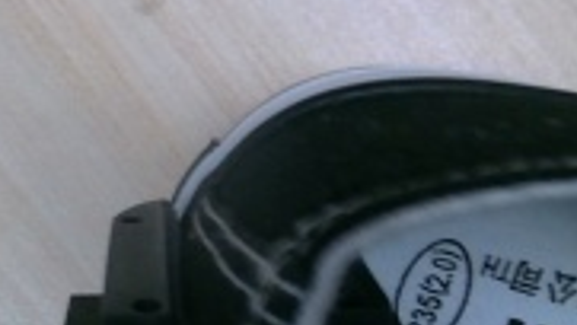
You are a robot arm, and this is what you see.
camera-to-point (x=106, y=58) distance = 0.129 meters.
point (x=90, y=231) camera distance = 0.131 meters.
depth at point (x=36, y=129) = 0.129 meters.
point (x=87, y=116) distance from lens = 0.129 meters.
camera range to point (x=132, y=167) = 0.131 meters.
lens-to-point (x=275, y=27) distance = 0.131 meters.
